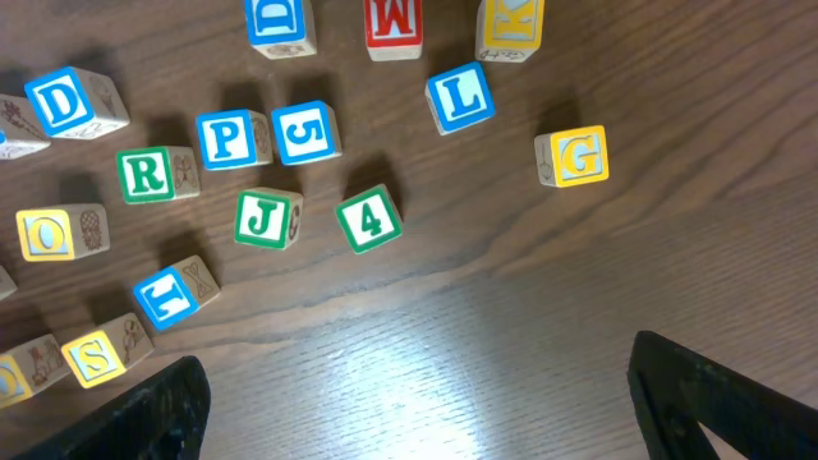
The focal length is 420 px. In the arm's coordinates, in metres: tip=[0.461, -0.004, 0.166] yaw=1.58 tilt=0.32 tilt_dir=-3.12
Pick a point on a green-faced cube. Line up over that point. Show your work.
Green-faced cube: pixel (157, 168)
Going straight down, the gripper lands at: (406, 253)
Offset right in the picture ≈ -0.139 m
Offset up in the picture ≈ 0.052 m
Picture right, in the arm's axes = (cos(yaw), sin(yaw)) = (cos(1.58), sin(1.58)) = (-0.009, 1.000)
Picture up, in the arm's axes = (-sin(yaw), cos(yaw)) = (-1.000, -0.009)
Move = offset right × picture right + offset up × picture up = -0.139 × (-0.009, 1.000) + 0.052 × (-1.000, -0.009) = (-0.051, -0.139) m
Target = tip + move = (0.461, -0.004) + (-0.051, -0.139) = (0.410, -0.143) m
Length of the move = √((-0.051)² + (-0.139)²) = 0.148 m
Lined up before the move (within 0.02 m)? 0.148 ≥ 0.02, so no
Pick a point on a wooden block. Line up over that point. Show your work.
Wooden block: pixel (571, 151)
Going straight down, the gripper lands at: (406, 253)
Offset right in the picture ≈ 0.090 m
Offset up in the picture ≈ 0.063 m
Picture right, in the arm's axes = (cos(yaw), sin(yaw)) = (cos(1.58), sin(1.58)) = (-0.009, 1.000)
Picture up, in the arm's axes = (-sin(yaw), cos(yaw)) = (-1.000, -0.009)
Move = offset right × picture right + offset up × picture up = 0.090 × (-0.009, 1.000) + 0.063 × (-1.000, -0.009) = (-0.064, 0.089) m
Target = tip + move = (0.461, -0.004) + (-0.064, 0.089) = (0.397, 0.085) m
Length of the move = √((-0.064)² + 0.089²) = 0.110 m
Lined up before the move (within 0.02 m)? 0.110 ≥ 0.02, so no
